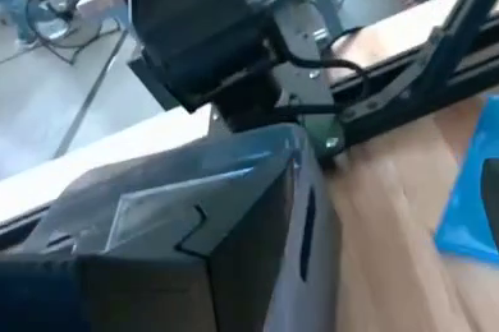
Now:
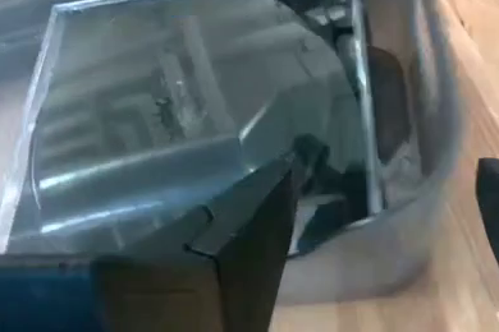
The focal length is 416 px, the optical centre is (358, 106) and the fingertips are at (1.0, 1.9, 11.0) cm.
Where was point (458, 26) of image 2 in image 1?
[401, 192]
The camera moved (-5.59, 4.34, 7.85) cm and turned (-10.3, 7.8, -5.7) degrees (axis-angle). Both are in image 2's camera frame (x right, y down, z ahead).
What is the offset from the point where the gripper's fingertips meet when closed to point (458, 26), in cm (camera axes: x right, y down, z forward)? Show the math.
Match in image 1: (401, 192)
Lens distortion: small
Corrected for the turn = (401, 192) rotated by (10.3, -7.8, 5.7) degrees = (339, 117)
Disparity in x = 339 - 458 = -119 px
Pixels from centre = 339 - 358 = -19 px
Depth = (focal length * move right - pixels from centre * move ahead) / disparity = (416 * (-5.59) - (-19) * 7.85) / (-119) = (-2325.44 - (-149.15)) / (-119) = -2176.29 / (-119) = 18.3 cm
Right of the camera = (x - centre x) * depth / focal length = (458 - 358) * 18.3 / 416 = 4.4 cm
Down from the camera = (y - centre y) * depth / focal length = (26 - 106) * 18.3 / 416 = -3.5 cm
Offset = (right, down, depth) - fingertips = (4.4, -3.5, 18.3) - (1.0, 1.9, 11.0) = (3.4, -5.4, 7.3) cm
Would the fingertips close on that exact spot? no
